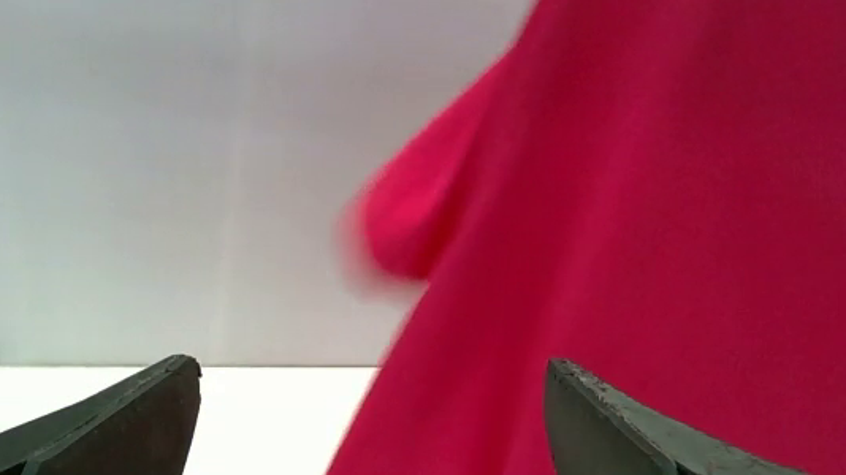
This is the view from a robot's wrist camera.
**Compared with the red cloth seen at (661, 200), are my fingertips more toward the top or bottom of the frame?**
Bottom.

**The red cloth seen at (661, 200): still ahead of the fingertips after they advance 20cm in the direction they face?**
No.

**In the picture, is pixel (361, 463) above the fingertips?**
No.

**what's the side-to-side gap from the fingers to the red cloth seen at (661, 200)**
4.4in right.

